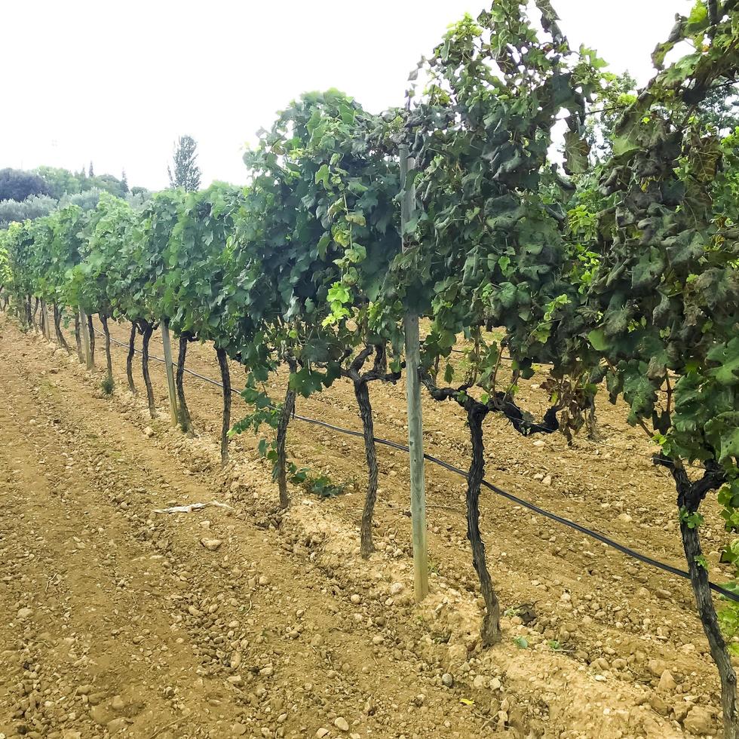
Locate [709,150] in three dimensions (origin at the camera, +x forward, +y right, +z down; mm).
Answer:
(2150, 1182, -761)

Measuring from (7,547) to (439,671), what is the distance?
385 cm

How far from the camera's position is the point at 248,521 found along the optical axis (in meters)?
5.71

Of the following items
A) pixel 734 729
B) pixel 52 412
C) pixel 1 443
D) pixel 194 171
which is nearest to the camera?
pixel 734 729

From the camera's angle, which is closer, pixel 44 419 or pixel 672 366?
pixel 672 366

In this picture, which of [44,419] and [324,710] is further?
[44,419]

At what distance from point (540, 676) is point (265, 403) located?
347 cm

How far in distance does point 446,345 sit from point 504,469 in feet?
11.4

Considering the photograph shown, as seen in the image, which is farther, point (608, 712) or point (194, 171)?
point (194, 171)

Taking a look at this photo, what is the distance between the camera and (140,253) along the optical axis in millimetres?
8516

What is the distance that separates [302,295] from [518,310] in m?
2.48

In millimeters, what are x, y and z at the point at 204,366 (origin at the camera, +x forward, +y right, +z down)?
(12953, -3447, -71)

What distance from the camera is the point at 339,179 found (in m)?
3.85

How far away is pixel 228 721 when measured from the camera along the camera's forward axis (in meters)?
3.35

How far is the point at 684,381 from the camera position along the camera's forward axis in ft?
7.07

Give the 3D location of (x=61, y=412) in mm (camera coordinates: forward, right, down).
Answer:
(9719, -4835, 669)

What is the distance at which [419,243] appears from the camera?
3654 millimetres

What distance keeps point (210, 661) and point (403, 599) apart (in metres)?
1.31

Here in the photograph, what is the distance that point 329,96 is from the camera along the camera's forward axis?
4.49m

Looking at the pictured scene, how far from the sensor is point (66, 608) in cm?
438

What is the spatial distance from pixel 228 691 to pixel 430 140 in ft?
10.9

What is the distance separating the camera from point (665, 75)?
6.98 ft

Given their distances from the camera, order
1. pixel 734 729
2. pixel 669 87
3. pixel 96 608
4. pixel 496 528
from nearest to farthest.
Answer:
pixel 669 87
pixel 734 729
pixel 96 608
pixel 496 528
